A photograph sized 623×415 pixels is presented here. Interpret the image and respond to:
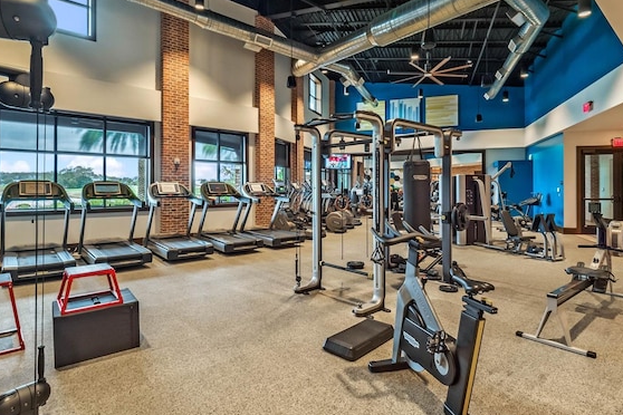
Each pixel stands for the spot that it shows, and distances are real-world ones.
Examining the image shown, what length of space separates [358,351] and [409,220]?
10.2 ft

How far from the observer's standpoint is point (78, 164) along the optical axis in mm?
7750

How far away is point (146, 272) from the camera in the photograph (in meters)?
5.99

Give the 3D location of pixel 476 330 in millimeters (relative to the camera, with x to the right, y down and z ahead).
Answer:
(918, 686, 2003)

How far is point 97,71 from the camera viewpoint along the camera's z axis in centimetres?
766

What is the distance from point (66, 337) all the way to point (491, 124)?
15.1 m

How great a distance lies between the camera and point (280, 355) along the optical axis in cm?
308

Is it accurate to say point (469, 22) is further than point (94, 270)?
Yes

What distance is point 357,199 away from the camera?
1338cm

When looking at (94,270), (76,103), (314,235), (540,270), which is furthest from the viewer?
(76,103)

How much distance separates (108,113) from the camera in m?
7.69

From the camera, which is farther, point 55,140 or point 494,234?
point 494,234

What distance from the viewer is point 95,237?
7797mm

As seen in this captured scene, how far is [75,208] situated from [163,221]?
67.9 inches

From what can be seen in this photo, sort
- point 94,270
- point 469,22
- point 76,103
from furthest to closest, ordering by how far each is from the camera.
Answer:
point 469,22
point 76,103
point 94,270

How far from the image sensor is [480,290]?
81.3 inches

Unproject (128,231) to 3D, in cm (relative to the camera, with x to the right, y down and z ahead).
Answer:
(-402, 52, 821)

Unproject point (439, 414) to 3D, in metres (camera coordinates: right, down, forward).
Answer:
(0.80, 1.29, 2.26)

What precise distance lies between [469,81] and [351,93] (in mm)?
4978

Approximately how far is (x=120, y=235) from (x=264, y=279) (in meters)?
4.32

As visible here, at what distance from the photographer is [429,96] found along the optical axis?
49.3 ft

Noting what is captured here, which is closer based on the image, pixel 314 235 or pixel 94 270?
pixel 94 270

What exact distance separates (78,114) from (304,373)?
7.47 meters
